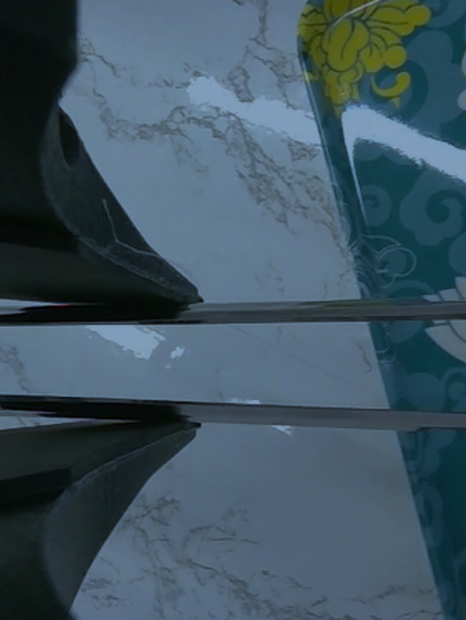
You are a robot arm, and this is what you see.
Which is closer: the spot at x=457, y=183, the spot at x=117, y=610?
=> The spot at x=457, y=183.
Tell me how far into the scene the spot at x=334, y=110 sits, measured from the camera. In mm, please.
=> Around 236 mm.
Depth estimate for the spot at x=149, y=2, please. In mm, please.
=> Around 269 mm.
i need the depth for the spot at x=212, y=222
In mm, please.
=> Around 252 mm.
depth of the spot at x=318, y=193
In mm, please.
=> Around 239 mm.
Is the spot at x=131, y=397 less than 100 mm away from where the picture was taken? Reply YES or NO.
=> NO.
